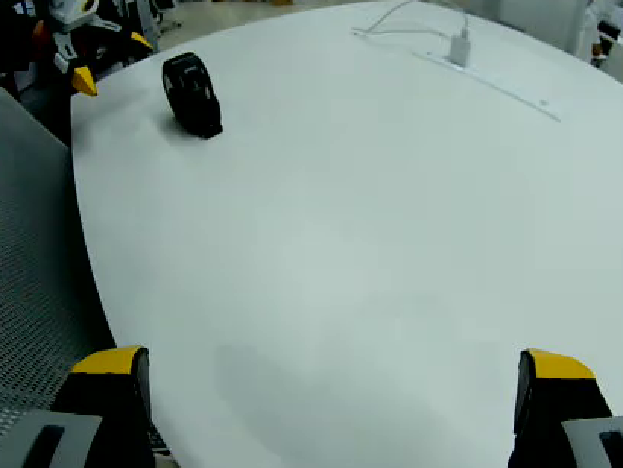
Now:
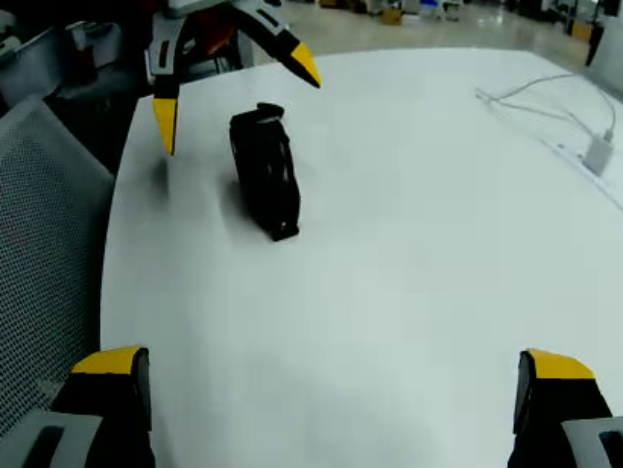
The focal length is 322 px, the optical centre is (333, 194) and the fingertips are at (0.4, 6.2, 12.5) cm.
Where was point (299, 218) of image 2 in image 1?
[221, 121]
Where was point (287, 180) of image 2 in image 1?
[209, 96]
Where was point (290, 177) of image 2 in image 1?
[211, 93]
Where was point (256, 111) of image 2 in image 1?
[179, 57]
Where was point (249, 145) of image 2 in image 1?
[177, 76]
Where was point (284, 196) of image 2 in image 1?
[208, 108]
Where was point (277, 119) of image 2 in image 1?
[194, 56]
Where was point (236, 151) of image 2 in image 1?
[168, 84]
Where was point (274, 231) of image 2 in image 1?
[204, 133]
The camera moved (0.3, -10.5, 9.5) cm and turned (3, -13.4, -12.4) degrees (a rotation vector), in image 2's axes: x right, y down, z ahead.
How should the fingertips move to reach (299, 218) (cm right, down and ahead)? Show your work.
In image 1: (221, 121)
Lens distortion: too large to triangulate
Depth by eye ≈ 28.3 cm
Right of the camera = (x - centre x) × depth / focal length = (299 - 333) × 28.3 / 322 = -3.0 cm
Down from the camera = (y - centre y) × depth / focal length = (218 - 194) × 28.3 / 322 = 2.1 cm
Offset = (right, down, depth) - fingertips = (-3.0, 2.1, 28.3) - (0.4, 6.2, 12.5) = (-3.4, -4.1, 15.8) cm
Is that point where the fingertips would close? no
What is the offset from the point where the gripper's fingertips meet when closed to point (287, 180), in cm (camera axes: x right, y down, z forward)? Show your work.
In image 1: (209, 96)
Lens distortion: too large to triangulate
Depth by eye ≈ 26.3 cm
Right of the camera = (x - centre x) × depth / focal length = (287 - 333) × 26.3 / 322 = -3.8 cm
Down from the camera = (y - centre y) × depth / focal length = (180 - 194) × 26.3 / 322 = -1.1 cm
Offset = (right, down, depth) - fingertips = (-3.8, -1.1, 26.3) - (0.4, 6.2, 12.5) = (-4.2, -7.3, 13.8) cm
Is that point where the fingertips would close? no
